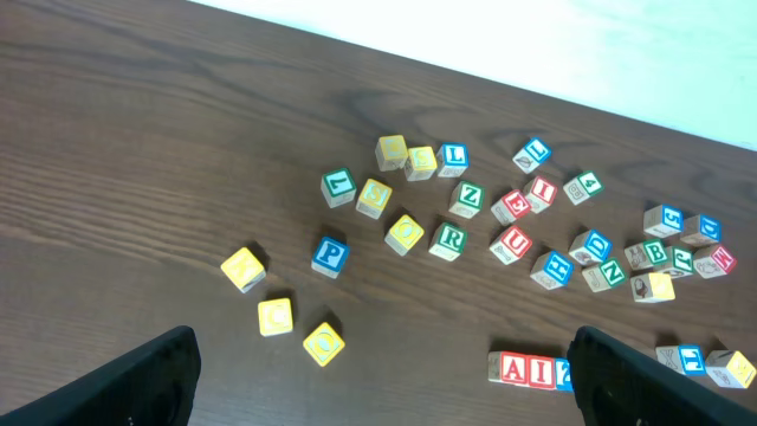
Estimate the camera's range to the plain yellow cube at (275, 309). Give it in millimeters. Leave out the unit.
365
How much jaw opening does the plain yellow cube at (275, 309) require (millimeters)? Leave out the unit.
29
